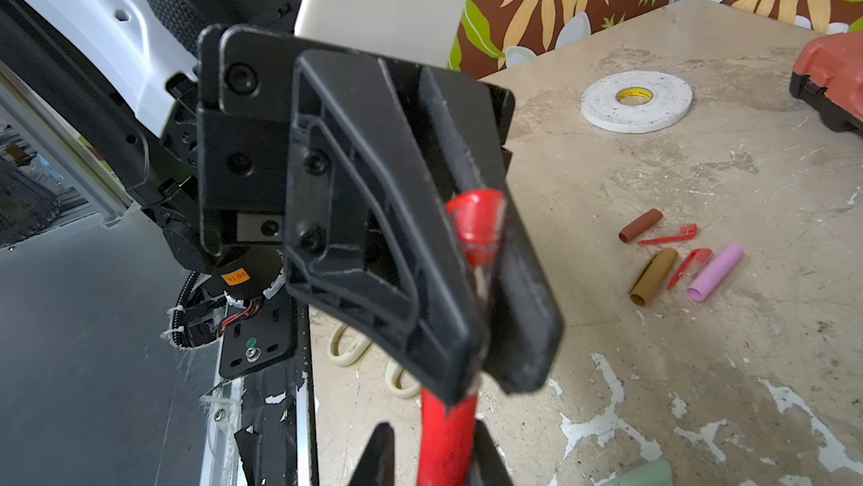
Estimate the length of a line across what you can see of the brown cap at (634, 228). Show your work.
Real span ≈ 4.5 cm
Edge pixels: (620, 239), (659, 211)
Span in pixels = √((659 − 620)² + (239 − 211)²) = 48 px
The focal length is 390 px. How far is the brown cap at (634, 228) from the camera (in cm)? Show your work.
Depth = focal length × real span / span in pixels = 390 × 4.5 / 48 = 36.6 cm
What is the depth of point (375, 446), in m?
0.08
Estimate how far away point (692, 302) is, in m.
0.30
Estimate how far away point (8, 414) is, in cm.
39.0
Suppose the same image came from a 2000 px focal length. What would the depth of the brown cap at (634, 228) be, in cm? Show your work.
Depth = focal length × real span / span in pixels = 2000 × 4.5 / 48 = 187.5 cm
